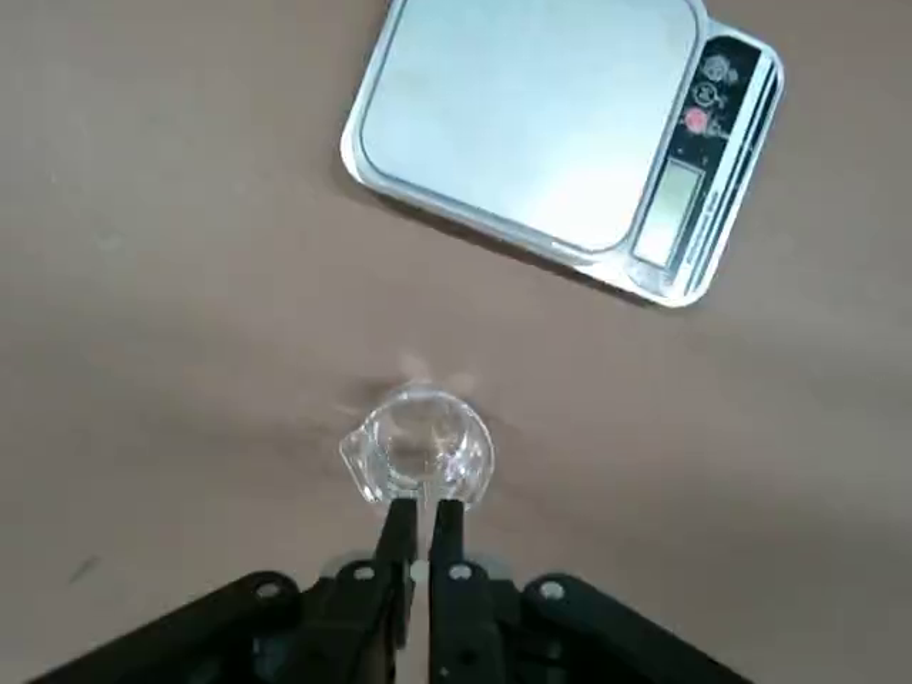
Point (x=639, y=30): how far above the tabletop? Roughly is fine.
Approx. 4cm
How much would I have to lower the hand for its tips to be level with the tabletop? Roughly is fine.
Approx. 15cm
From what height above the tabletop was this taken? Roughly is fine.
Approx. 30cm
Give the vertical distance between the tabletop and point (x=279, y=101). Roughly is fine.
Approx. 0cm
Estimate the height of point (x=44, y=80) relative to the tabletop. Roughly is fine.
Approx. 0cm
